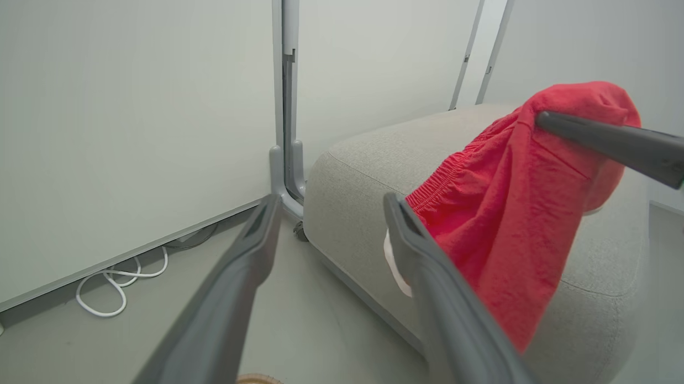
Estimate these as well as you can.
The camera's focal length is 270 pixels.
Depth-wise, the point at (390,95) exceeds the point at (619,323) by 77.7 cm.
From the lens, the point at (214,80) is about 58.3 cm away.
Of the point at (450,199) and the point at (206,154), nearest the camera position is the point at (450,199).
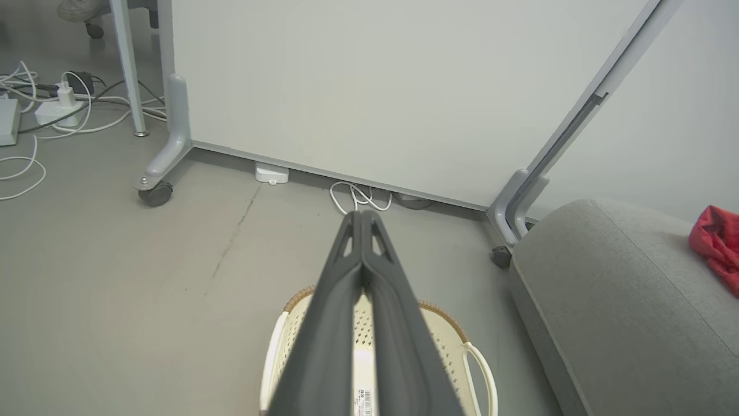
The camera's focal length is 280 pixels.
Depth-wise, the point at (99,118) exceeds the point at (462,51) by 18.9 cm.
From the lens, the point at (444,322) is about 45.9 cm away.
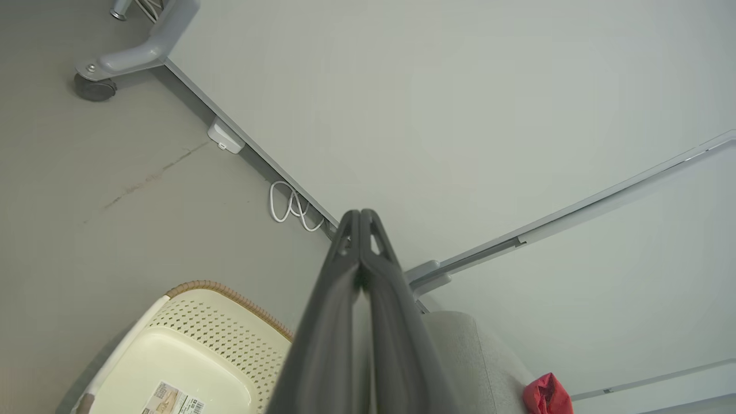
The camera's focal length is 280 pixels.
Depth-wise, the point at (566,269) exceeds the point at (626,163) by 20.7 cm.
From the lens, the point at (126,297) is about 42.9 cm away.
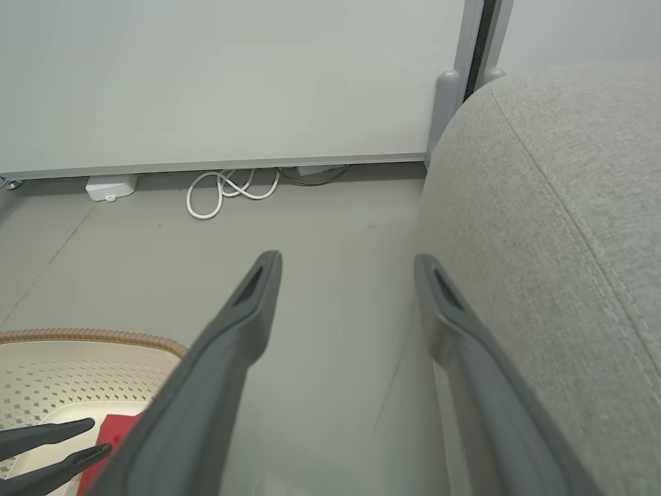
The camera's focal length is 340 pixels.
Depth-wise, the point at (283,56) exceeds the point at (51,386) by 13.7 cm.
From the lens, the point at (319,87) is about 58.3 cm away.
